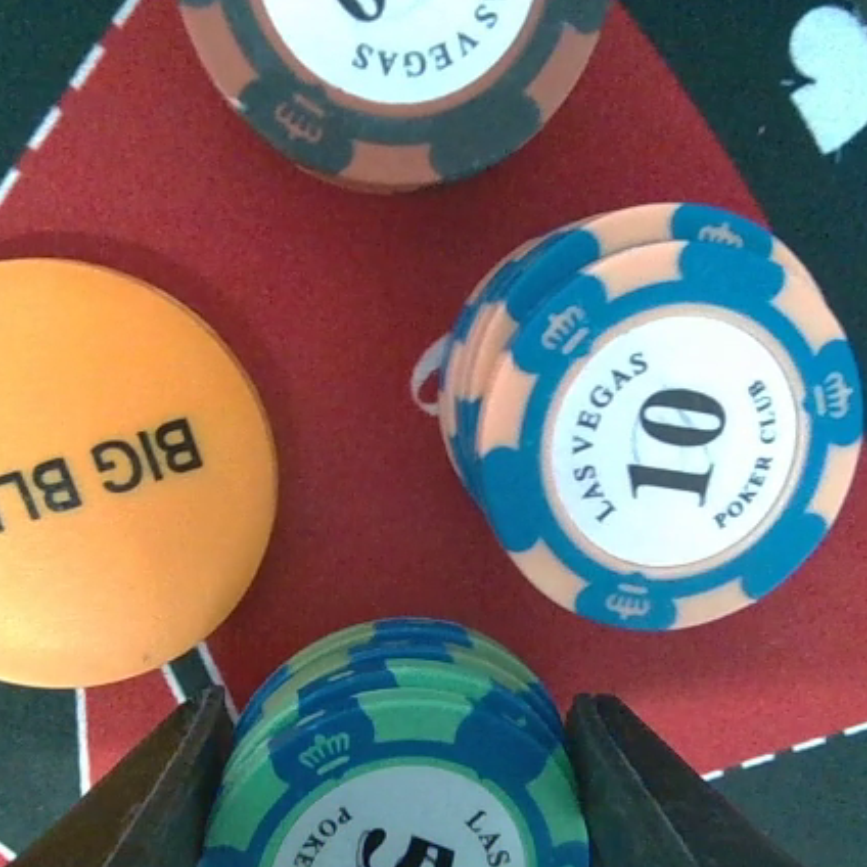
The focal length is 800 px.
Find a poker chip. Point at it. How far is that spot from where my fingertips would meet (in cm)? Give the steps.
Where the fingertips would meet: pixel (395, 741), depth ≈ 9.6 cm
Poker chip: pixel (395, 80), depth ≈ 7.2 cm
Forward = object depth - fingertip depth = 7.2 - 9.6 = -2.4 cm
Right of the fingertips ≈ -0.1 cm
Down from the fingertips ≈ -6.8 cm
Straight-line distance = √(forward² + right² + down²) = √((-2.4)² + (-0.1)² + (-6.8)²) = 7.2 cm
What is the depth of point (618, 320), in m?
0.08
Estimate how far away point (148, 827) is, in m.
0.07
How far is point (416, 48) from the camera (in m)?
0.07
